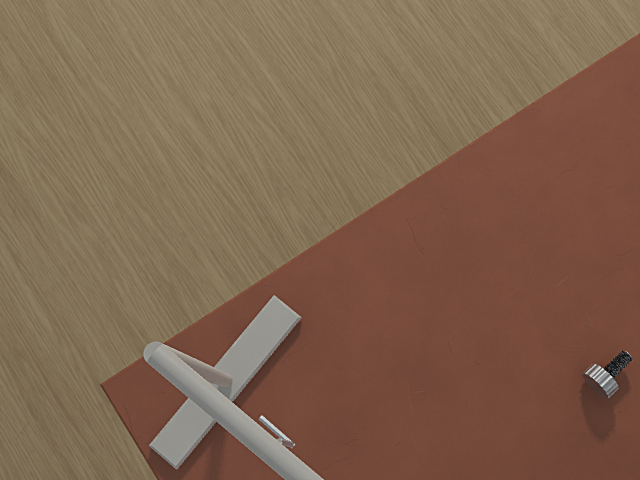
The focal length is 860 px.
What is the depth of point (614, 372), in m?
0.70
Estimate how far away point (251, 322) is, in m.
0.72
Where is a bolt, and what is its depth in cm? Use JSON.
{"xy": [606, 375], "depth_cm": 69.4}
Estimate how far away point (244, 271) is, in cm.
137.0
